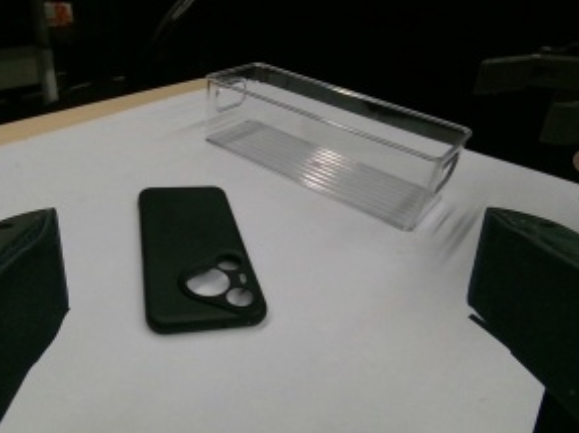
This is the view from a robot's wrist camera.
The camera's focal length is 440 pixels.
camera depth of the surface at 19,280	63 millimeters
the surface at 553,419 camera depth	262 millimeters
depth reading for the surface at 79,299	271 millimeters
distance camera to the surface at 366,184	412 millimeters
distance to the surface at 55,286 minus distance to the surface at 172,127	-444 millimeters
